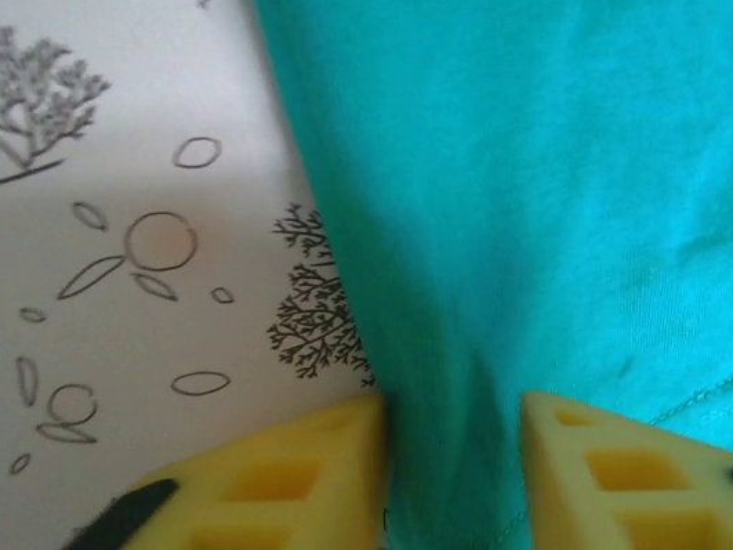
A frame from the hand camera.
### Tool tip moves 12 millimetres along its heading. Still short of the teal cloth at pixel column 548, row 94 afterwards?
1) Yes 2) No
1

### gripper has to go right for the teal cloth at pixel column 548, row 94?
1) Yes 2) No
1

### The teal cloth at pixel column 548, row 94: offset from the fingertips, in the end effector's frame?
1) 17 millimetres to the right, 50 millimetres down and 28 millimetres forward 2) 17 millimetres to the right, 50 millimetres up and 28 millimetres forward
2

